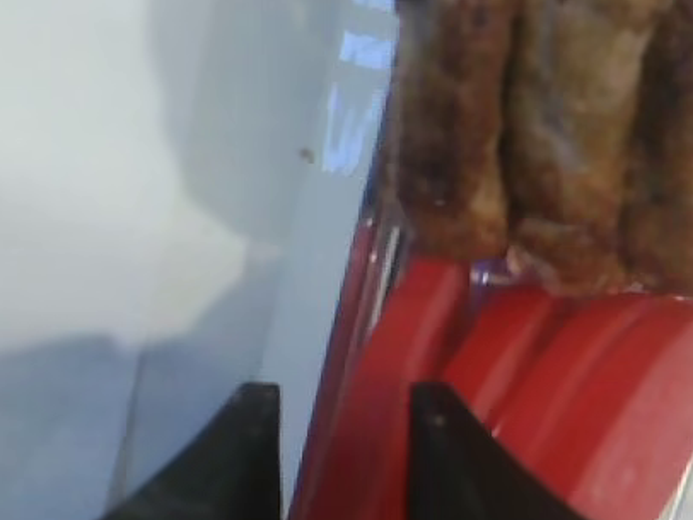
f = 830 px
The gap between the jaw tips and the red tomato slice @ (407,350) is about 1.8cm.
